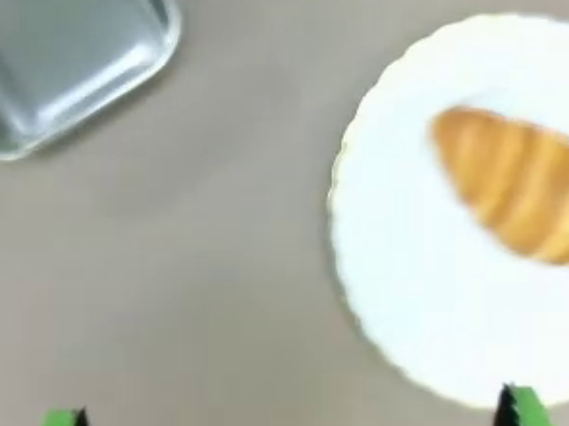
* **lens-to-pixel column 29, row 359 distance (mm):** 391
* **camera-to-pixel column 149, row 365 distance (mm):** 394
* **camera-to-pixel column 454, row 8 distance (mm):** 393
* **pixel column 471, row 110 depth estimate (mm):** 374
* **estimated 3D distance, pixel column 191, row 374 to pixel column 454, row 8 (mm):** 263
